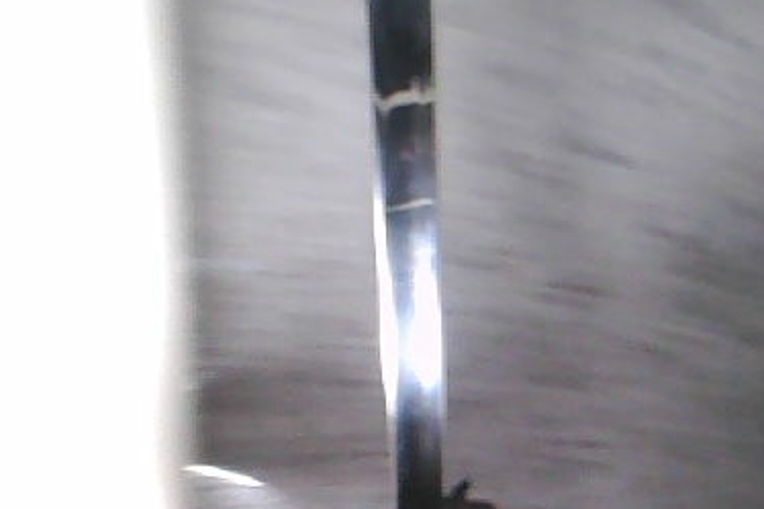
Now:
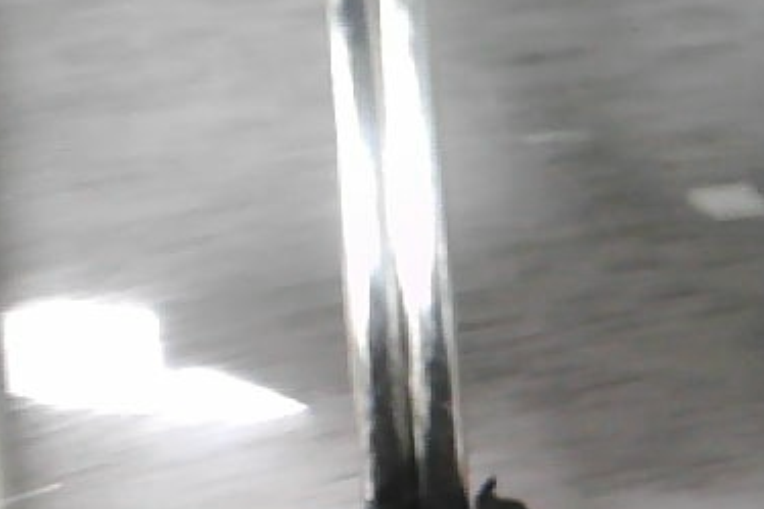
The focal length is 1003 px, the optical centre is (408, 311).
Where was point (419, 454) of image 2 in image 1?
moved
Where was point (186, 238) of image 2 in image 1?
out of view
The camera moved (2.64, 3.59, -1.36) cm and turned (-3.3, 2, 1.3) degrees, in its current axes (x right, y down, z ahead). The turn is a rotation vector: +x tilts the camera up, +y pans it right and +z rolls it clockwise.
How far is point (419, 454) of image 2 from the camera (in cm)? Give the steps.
In image 1: it moved, so can't triangulate
Depth by eye ≈ 10.8 cm
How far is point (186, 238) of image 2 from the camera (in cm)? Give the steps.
In image 1: out of view, so can't triangulate
Depth by eye ≈ 17.3 cm
